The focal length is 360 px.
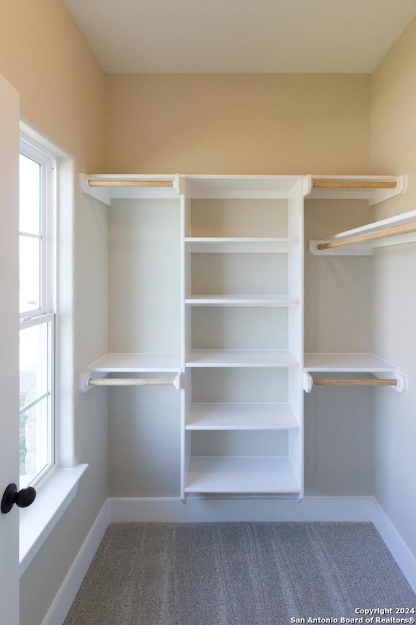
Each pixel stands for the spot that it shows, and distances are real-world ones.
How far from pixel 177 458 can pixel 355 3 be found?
2497 mm

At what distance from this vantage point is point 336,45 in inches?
73.2

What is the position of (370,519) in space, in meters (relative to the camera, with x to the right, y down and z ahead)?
(0.99, 1.26, 2.19)

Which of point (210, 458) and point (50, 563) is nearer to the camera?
point (50, 563)

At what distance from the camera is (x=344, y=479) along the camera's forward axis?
2.21 metres

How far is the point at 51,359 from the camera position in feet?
5.51

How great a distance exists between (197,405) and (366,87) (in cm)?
214

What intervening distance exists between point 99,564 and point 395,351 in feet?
6.25

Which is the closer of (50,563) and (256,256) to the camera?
(50,563)

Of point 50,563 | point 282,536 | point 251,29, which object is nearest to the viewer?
point 50,563

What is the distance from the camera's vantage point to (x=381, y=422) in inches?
82.0

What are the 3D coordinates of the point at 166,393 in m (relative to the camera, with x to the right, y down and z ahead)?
(-0.26, 0.50, 2.21)

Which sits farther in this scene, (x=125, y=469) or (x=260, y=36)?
(x=125, y=469)

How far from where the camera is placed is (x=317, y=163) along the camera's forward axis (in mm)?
2127

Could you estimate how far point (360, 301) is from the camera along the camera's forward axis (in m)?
2.17

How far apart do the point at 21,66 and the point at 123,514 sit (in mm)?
2301

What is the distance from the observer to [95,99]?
1978mm

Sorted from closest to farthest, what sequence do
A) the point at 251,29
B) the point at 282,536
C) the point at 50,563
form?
the point at 50,563, the point at 251,29, the point at 282,536

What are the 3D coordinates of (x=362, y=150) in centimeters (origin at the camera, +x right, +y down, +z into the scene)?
(92, -96, 213)

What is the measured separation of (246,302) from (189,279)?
1.33 ft

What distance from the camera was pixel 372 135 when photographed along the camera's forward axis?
2.12m

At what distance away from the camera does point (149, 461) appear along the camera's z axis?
222 cm

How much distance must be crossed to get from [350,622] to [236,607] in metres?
0.50
